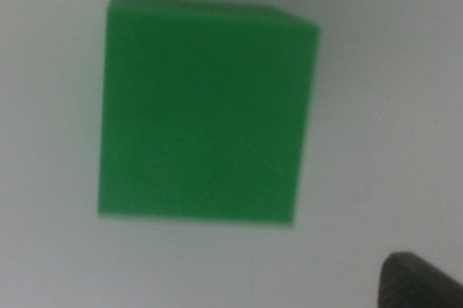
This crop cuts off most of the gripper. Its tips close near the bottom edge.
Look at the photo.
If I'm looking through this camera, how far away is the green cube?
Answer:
0.142m
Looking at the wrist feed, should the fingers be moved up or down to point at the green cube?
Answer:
Up
